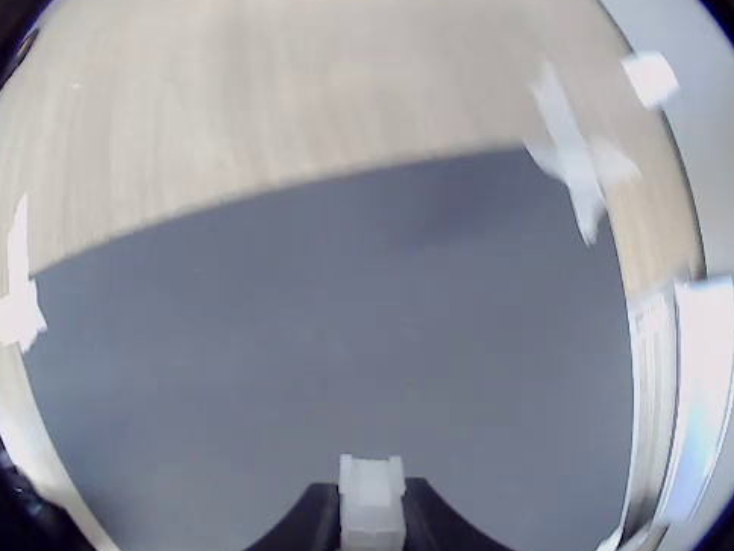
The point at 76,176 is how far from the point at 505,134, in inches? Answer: About 9.9 inches
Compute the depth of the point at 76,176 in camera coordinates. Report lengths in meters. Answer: About 0.170 meters
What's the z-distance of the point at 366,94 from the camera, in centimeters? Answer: About 20.7 centimeters
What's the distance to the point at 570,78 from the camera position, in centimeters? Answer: About 24.3 centimeters
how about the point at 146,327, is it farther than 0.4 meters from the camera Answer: Nope
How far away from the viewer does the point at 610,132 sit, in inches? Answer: About 9.7 inches
